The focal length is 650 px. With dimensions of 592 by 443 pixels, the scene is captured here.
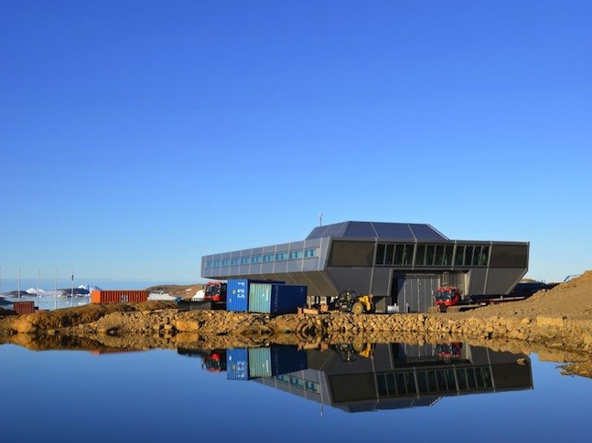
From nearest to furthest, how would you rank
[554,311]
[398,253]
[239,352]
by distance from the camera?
[239,352]
[554,311]
[398,253]

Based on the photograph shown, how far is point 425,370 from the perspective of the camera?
3297 centimetres

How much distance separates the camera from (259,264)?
261 ft

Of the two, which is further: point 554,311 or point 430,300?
point 430,300

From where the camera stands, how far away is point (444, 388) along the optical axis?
28093 mm

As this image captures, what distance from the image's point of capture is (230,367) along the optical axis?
35.2 meters

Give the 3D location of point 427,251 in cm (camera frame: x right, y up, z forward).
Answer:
(1372, -315, 6755)

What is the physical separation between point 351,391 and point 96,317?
44311 millimetres

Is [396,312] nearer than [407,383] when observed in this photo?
No

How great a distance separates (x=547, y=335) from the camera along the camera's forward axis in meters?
46.5

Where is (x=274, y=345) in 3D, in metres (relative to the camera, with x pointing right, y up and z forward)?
(-1.48, -8.78, 46.01)

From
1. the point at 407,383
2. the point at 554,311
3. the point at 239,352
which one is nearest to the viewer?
the point at 407,383

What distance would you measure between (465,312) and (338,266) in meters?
12.9

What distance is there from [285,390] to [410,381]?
5844 mm

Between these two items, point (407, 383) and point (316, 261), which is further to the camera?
point (316, 261)

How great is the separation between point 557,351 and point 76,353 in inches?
1204

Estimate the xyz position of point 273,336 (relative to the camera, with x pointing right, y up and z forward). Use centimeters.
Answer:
(-187, -947, 5352)

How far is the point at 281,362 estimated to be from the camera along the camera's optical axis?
36962 millimetres

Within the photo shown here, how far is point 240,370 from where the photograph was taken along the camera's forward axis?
112 ft

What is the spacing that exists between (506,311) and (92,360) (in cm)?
3616

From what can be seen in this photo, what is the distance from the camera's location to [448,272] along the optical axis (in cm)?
7030

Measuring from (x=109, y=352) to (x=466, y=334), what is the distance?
27610 mm

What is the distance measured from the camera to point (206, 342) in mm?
49618
